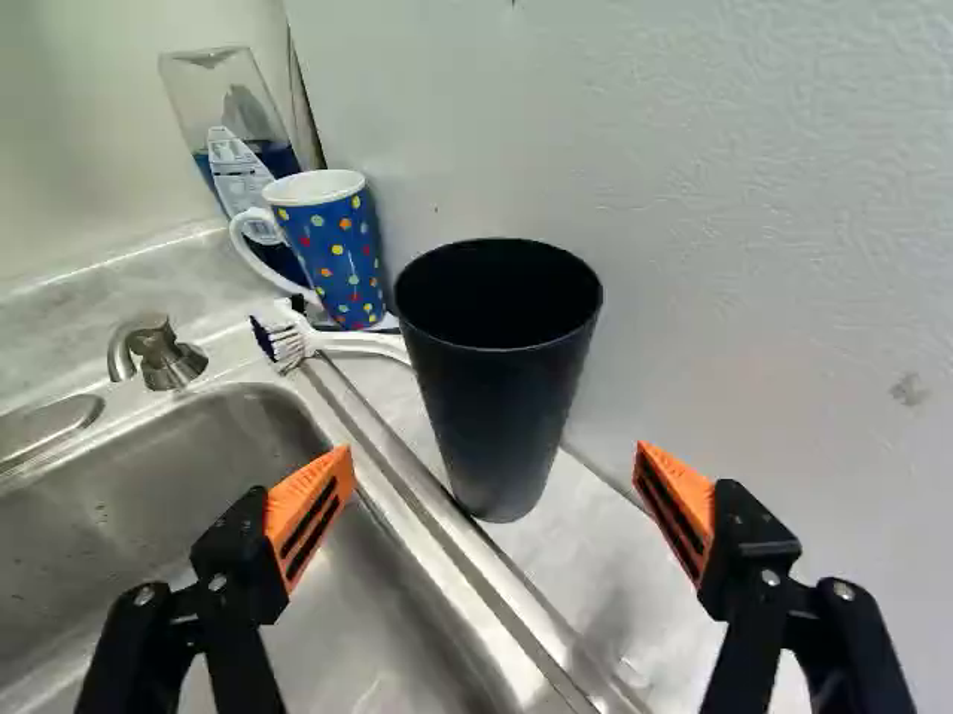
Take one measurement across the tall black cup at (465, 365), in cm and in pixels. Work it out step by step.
Real size ~ 7.5 cm
Opposite edges: (408, 348), (571, 398)
Apparent size = sqrt((571 - 408)**2 + (398 - 348)**2) = 170 px
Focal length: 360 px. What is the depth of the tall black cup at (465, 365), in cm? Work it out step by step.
Distance = focal length * real size / apparent size = 360 * 7.5 / 170 = 15.9 cm
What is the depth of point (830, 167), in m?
0.106
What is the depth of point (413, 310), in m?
0.167
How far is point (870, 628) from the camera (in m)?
0.088
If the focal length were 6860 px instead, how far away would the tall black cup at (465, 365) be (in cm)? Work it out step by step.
Distance = focal length * real size / apparent size = 6860 * 7.5 / 170 = 302.6 cm
